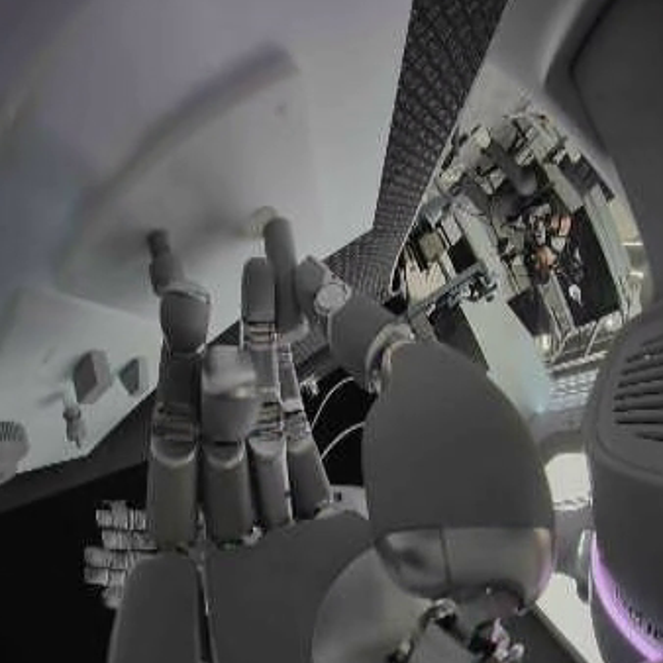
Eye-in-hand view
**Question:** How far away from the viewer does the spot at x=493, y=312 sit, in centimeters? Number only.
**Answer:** 318

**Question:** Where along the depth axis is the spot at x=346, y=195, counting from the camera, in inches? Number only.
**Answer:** 7

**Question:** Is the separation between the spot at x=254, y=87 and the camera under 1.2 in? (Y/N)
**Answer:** N

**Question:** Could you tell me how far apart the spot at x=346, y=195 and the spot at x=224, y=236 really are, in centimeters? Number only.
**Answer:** 8

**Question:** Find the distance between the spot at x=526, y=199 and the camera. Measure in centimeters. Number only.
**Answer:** 198

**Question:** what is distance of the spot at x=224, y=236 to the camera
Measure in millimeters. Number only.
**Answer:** 125

